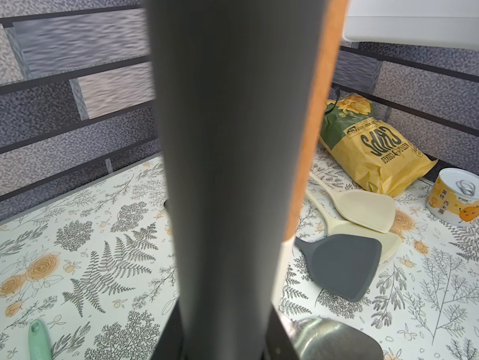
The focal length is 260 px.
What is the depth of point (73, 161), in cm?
54.6
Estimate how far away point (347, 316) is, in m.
0.34
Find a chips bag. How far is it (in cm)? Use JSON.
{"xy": [383, 162], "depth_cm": 52.4}
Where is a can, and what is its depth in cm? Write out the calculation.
Location: (461, 193)
Endpoints: (447, 222), (471, 173)
Span in the image = √((471 − 447)² + (222 − 173)²) = 55 px
Physical span ≈ 9.0 cm
Distance = focal length × physical span / span in the image = 260 × 9.0 / 55 = 42.5 cm
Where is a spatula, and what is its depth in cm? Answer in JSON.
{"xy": [367, 208], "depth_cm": 48.9}
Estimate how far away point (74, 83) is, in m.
0.49
